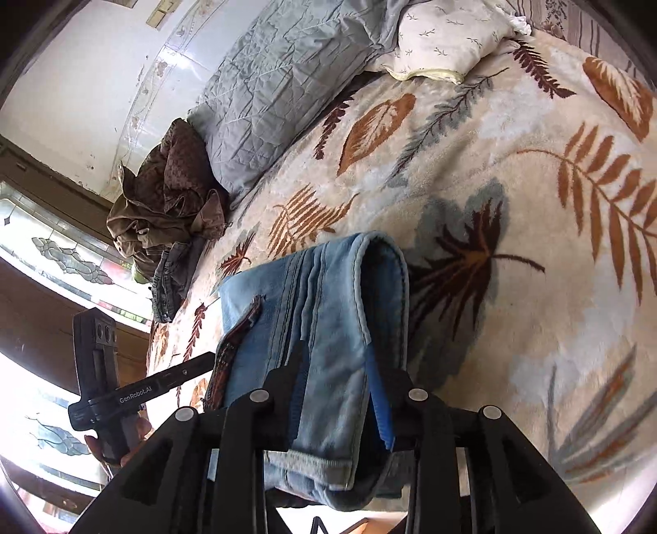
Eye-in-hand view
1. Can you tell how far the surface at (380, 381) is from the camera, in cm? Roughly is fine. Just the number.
9
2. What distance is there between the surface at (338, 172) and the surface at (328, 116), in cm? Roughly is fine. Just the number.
20
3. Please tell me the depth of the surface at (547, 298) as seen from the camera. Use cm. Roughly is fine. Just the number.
11
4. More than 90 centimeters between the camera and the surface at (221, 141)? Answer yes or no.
No
